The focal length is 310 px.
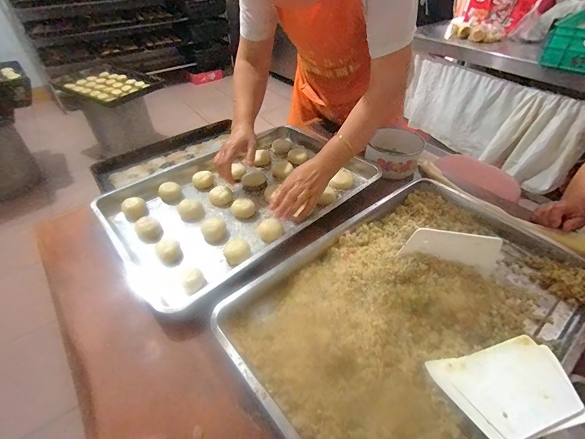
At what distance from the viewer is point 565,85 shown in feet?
4.970

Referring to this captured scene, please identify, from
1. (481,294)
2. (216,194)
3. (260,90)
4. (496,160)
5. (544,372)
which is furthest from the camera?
(496,160)

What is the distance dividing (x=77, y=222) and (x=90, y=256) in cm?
12.1

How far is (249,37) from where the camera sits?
823mm

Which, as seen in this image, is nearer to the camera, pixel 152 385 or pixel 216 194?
pixel 152 385

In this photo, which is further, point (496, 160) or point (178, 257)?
point (496, 160)

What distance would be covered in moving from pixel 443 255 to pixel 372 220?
20.0 cm

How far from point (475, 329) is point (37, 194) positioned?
2.352m

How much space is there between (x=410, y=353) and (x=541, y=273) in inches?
13.82

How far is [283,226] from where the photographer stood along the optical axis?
657 mm

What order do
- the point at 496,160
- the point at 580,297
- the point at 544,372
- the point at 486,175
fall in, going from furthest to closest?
the point at 496,160 → the point at 486,175 → the point at 580,297 → the point at 544,372

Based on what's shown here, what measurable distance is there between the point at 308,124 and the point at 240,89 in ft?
1.307

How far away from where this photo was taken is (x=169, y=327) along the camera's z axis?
0.508 m

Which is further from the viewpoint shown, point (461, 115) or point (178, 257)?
point (461, 115)

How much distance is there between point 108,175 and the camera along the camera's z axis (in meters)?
1.198

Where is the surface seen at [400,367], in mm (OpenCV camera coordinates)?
(144, 196, 422)

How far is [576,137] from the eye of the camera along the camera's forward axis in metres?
1.571

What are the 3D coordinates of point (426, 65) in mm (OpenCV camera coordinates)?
(864, -997, 2036)

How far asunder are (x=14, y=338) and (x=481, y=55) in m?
2.694

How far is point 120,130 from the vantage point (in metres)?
1.918

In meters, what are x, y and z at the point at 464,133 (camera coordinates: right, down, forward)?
(1.122, -0.566, 2.067)

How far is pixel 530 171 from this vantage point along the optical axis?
1.779m

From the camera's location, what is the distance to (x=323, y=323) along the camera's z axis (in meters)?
0.462
